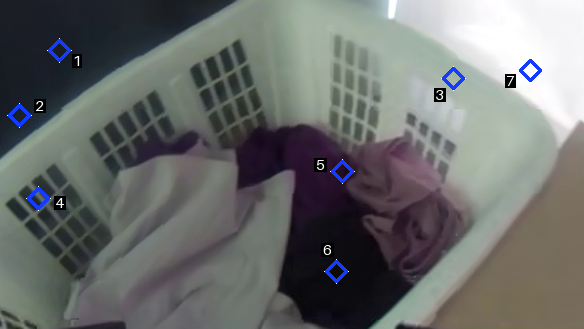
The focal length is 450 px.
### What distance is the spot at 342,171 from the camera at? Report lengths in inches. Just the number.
22.1

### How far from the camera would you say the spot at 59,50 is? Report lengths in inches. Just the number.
36.7

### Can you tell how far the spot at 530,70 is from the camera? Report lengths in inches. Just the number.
24.9

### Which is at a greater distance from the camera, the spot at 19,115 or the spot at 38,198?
spot at 19,115

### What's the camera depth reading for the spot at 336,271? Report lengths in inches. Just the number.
18.3

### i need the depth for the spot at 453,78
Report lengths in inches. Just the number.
17.6

